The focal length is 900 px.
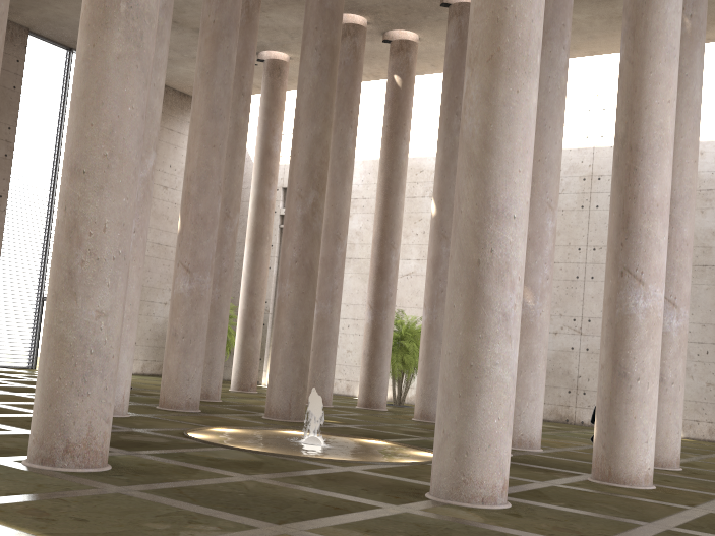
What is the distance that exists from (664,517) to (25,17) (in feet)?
78.0

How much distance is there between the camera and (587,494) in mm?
10912

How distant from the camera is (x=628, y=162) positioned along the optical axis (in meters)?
12.6

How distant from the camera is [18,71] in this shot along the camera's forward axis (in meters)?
27.4

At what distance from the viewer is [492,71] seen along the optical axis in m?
9.53

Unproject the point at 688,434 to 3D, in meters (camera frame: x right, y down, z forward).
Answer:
(8.93, 4.52, 24.76)

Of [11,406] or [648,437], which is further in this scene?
[11,406]

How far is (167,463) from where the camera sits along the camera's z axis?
9.98m

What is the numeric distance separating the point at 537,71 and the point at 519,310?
101 inches

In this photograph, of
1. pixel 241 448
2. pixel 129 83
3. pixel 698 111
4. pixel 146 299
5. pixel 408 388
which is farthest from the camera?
pixel 146 299

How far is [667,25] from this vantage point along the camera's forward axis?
41.7 feet

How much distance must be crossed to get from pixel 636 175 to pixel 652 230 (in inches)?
31.0

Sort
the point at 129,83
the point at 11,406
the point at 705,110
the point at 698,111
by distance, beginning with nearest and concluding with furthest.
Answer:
1. the point at 129,83
2. the point at 11,406
3. the point at 698,111
4. the point at 705,110

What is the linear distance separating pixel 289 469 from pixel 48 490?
348cm

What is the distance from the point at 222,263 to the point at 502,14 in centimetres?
1310

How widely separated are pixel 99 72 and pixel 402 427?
1164 cm

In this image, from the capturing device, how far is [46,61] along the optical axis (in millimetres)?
28292

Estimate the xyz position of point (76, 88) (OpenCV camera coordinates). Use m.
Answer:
(-2.89, -1.84, 9.19)

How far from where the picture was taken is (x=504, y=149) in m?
9.42

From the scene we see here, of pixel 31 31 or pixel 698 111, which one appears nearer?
pixel 698 111

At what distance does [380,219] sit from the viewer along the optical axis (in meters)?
24.9

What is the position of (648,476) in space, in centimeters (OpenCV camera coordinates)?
(388, 279, 1219)

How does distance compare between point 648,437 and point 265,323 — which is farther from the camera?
point 265,323
